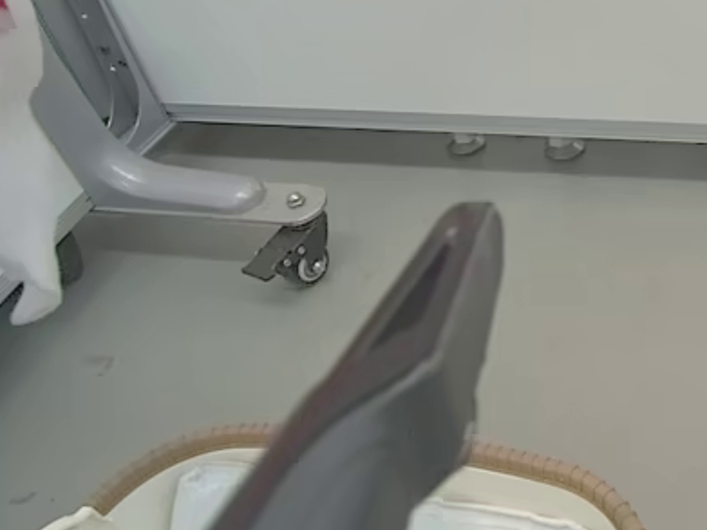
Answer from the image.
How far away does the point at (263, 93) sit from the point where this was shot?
88.8 cm
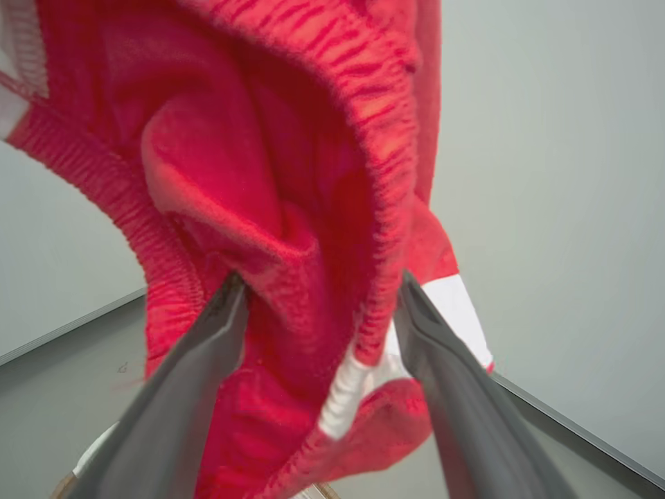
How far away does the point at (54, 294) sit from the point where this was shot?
49.1 cm
